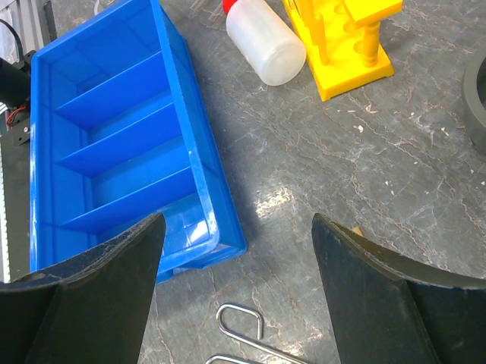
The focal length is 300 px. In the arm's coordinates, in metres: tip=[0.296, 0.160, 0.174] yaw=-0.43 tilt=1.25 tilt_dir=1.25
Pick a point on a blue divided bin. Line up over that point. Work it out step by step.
Blue divided bin: pixel (124, 151)
Where the gripper would land: (287, 259)
Error right in the image ≈ -0.194 m
Error up in the image ≈ 0.138 m
Image right, in the arm's axes = (cos(yaw), sin(yaw)) = (cos(-0.43), sin(-0.43)) = (0.909, -0.417)
Image up, in the arm's axes = (-sin(yaw), cos(yaw)) = (0.417, 0.909)
Move = error right × image right + error up × image up = -0.194 × (0.909, -0.417) + 0.138 × (0.417, 0.909) = (-0.119, 0.206) m
Goal = tip + move = (0.296, 0.160) + (-0.119, 0.206) = (0.177, 0.366) m
Distance to move = √((-0.119)² + 0.206²) = 0.238 m
Lined up before moving (within 0.02 m)? 0.238 ≥ 0.02, so no
